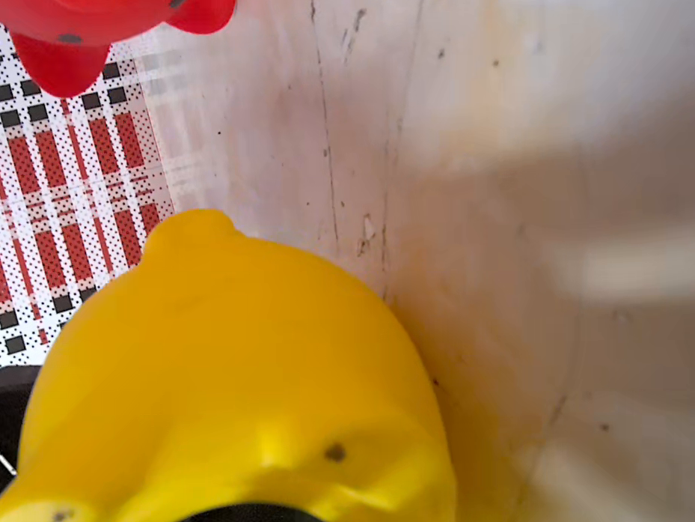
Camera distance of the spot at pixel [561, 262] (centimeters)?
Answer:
Estimated at 8.9 cm.
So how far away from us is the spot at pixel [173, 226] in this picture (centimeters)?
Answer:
Close to 12.2 cm.
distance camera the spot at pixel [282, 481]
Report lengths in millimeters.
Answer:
About 78 mm from the camera.
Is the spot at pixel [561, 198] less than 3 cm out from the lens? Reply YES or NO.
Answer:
NO.
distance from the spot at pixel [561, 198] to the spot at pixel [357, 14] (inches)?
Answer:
2.6 in or so.
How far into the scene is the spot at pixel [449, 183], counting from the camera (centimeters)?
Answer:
About 10.8 cm.
